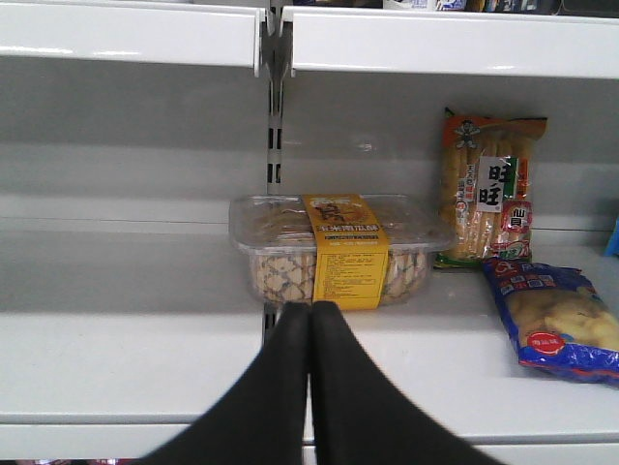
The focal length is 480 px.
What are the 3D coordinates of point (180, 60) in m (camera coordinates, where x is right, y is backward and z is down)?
(-0.071, -0.261, -0.086)

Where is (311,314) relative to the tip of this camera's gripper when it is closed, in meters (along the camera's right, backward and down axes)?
(0.000, 0.014, -0.009)

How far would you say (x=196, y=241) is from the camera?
0.660 m

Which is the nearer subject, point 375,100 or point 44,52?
point 44,52

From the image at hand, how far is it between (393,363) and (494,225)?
0.258 meters

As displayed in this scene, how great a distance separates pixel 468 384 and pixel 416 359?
5.0cm

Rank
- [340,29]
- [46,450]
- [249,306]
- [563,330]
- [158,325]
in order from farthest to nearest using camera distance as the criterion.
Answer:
1. [249,306]
2. [158,325]
3. [563,330]
4. [46,450]
5. [340,29]

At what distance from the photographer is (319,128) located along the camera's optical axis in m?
0.633

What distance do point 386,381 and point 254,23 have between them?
9.00 inches

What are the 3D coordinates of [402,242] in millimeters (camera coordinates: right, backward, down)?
(93, -480, 24)

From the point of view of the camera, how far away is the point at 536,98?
2.066ft

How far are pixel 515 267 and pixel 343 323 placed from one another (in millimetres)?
515

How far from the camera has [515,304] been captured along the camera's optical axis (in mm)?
495

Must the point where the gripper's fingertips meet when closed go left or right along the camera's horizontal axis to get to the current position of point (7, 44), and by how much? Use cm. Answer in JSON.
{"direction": "left", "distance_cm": 16.1}

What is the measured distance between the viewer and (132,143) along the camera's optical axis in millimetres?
633

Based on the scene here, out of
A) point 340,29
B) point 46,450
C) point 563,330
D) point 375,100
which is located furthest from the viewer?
point 375,100

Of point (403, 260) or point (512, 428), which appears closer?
point (512, 428)

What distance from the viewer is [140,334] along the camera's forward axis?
1.536 feet

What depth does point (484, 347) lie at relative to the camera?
0.471 m

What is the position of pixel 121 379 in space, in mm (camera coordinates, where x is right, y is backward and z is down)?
(-162, -411, 137)

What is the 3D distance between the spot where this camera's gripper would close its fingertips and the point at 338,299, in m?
0.384

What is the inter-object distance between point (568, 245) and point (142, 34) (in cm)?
65.3

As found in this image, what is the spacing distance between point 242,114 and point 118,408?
38.0cm

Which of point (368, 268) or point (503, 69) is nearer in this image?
point (503, 69)

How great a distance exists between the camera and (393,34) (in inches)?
9.63

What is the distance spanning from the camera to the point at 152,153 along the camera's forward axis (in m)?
0.639

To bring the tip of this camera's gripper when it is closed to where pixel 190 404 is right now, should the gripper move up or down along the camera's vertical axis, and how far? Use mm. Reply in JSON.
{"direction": "down", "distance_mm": 120}
